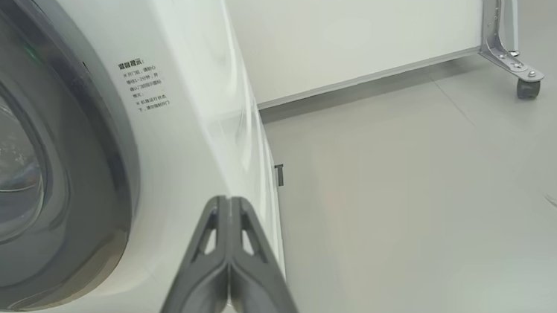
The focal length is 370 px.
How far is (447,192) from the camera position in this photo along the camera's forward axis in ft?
2.30

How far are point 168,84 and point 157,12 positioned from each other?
54 mm

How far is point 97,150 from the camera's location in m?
0.27

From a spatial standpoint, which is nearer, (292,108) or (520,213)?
(520,213)

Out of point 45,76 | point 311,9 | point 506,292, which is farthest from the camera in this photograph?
point 311,9

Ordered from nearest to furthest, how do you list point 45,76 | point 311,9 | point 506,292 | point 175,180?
point 45,76, point 175,180, point 506,292, point 311,9

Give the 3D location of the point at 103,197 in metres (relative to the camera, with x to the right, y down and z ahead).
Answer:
(-0.151, 0.035, 0.298)

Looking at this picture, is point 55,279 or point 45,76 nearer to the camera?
point 45,76

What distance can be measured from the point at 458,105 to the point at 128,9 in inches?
31.92

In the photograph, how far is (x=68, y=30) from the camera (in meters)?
0.25

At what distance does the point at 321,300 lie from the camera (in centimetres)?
57.3

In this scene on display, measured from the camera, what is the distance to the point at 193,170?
33.1 cm

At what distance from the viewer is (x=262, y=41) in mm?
844

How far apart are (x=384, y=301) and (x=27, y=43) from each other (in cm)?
54.5

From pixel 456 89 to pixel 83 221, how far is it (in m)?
0.89

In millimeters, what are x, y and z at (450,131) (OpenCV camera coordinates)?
(347, -51, 830)

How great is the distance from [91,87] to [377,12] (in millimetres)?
741

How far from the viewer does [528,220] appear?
0.63 metres

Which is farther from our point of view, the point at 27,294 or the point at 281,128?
the point at 281,128

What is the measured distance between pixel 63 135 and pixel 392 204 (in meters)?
0.58

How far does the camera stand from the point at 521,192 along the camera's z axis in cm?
67.1

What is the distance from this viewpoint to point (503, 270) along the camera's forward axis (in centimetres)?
56.7

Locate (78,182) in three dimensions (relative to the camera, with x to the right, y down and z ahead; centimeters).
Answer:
(-17.0, 2.2, 28.9)
